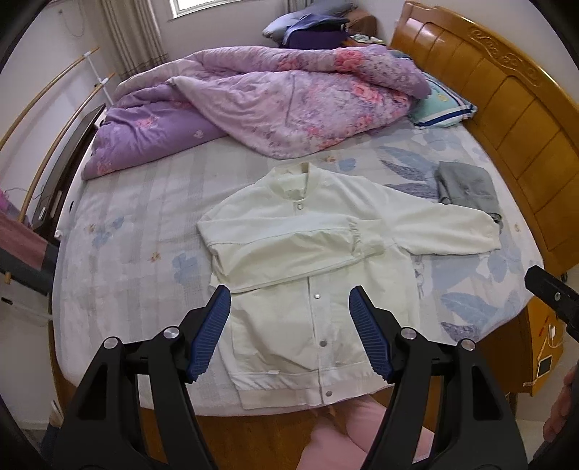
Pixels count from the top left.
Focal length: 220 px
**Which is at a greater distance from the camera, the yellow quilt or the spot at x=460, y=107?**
Not found

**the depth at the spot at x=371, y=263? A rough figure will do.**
53 centimetres

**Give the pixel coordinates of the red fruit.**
Not in this picture

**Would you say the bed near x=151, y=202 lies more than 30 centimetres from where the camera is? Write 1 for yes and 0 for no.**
1

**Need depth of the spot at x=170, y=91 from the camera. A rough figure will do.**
78 centimetres

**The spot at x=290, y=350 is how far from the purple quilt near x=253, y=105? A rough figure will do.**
79 centimetres

